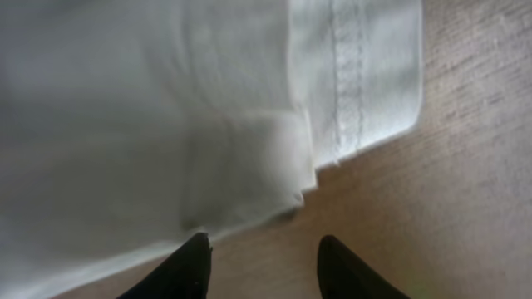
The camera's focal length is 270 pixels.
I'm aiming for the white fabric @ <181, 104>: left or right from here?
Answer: left
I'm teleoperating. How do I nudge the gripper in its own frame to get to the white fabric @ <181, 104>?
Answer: left by 0.024 m / up by 0.050 m / forward by 0.007 m
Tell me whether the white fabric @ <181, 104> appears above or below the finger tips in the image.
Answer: above
